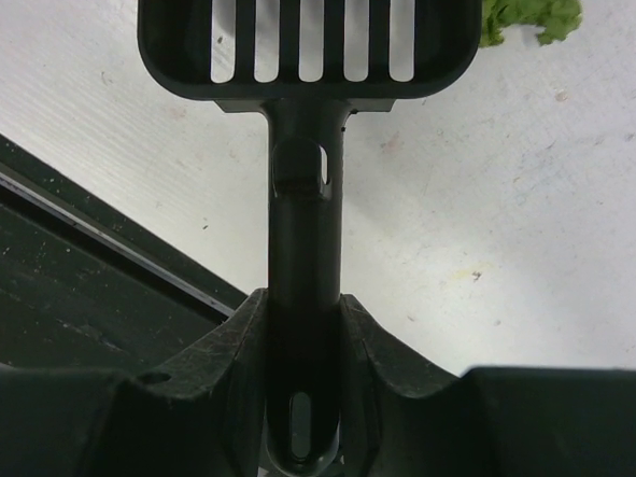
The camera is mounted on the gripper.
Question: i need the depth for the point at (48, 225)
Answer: 9.2 inches.

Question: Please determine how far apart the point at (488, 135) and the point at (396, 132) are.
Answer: 1.7 inches.

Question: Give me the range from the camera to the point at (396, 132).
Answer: 7.9 inches.

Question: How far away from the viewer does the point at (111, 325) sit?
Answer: 10.8 inches.

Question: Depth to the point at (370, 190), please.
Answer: 8.6 inches.

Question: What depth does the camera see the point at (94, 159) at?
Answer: 8.2 inches.

